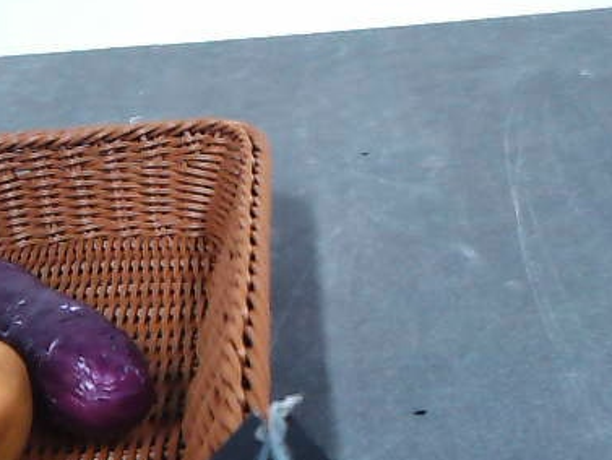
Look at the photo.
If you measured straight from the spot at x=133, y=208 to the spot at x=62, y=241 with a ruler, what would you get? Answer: 0.044 meters
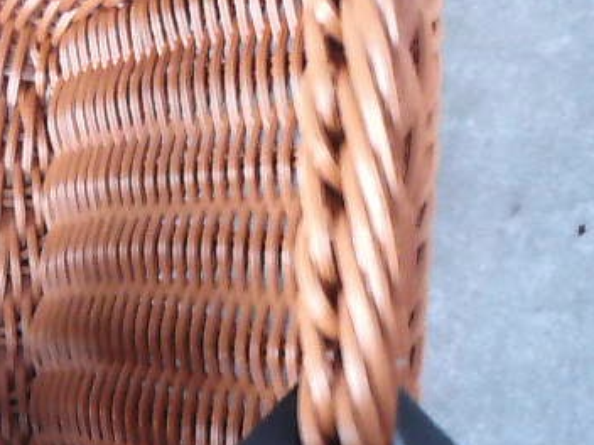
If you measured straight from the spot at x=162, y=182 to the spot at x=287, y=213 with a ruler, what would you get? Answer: 0.046 meters
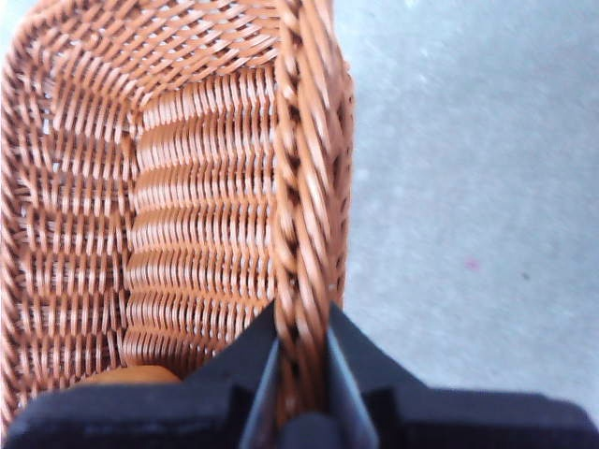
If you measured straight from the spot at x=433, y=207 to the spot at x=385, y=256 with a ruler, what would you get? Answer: 0.057 meters
